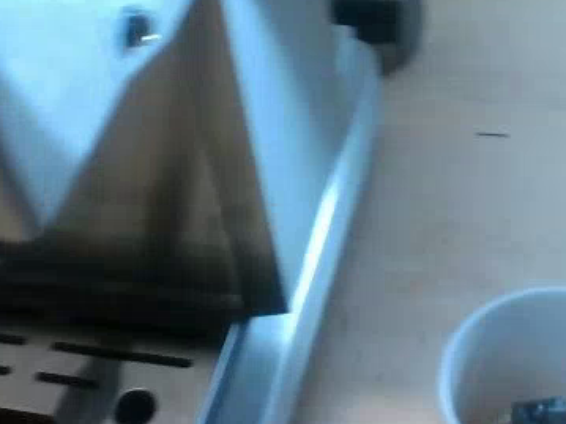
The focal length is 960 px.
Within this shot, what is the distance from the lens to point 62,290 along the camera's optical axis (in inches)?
17.07

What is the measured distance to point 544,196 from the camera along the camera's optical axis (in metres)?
0.505

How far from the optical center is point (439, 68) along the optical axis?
58.4 centimetres

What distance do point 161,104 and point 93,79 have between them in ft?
0.365

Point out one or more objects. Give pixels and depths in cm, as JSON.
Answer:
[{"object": "slotted metal drip tray", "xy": [81, 393], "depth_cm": 39.4}, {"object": "white round mug", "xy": [562, 303], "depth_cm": 35.3}]

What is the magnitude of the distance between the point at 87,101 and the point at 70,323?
205 millimetres

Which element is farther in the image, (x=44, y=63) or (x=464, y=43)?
(x=464, y=43)

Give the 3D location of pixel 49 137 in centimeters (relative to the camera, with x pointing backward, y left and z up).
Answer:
(-22.0, 5.3, 1.7)

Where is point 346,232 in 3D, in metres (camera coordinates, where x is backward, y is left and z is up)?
(-0.474, -0.031, -0.010)

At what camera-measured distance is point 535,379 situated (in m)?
0.388

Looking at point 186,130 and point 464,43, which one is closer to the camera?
point 186,130

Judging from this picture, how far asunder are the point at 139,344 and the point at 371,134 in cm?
18.0

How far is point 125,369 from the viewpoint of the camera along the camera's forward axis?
399 mm

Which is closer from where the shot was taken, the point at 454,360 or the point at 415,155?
the point at 454,360

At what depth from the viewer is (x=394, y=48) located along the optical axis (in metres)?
0.580

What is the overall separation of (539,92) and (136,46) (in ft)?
1.153

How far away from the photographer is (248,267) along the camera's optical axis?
399mm

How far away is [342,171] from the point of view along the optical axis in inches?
18.55
